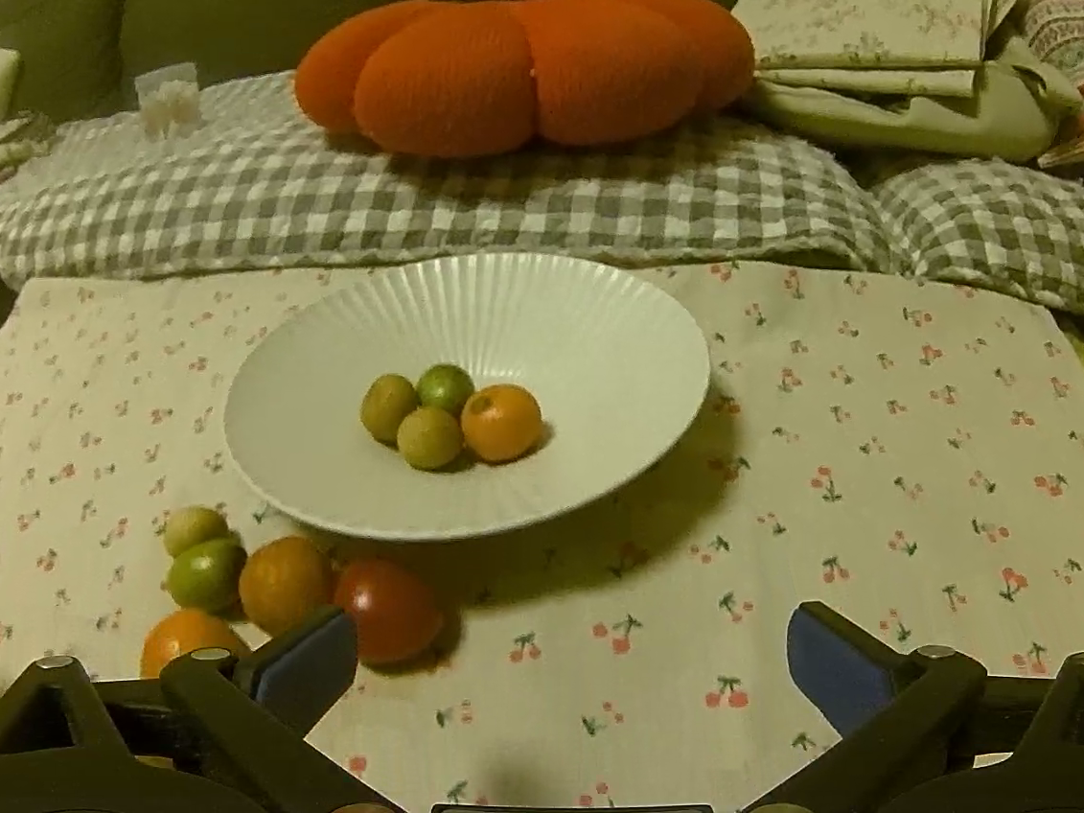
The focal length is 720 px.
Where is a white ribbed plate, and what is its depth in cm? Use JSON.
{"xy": [574, 315], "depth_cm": 35.5}
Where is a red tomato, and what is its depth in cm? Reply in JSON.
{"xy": [388, 610], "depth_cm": 22.2}
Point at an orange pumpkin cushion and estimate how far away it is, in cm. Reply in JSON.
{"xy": [524, 65], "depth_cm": 41.0}
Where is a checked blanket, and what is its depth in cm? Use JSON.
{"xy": [477, 201], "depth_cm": 45.2}
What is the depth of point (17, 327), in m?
0.45
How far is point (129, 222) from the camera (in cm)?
48.0
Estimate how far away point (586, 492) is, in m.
0.24
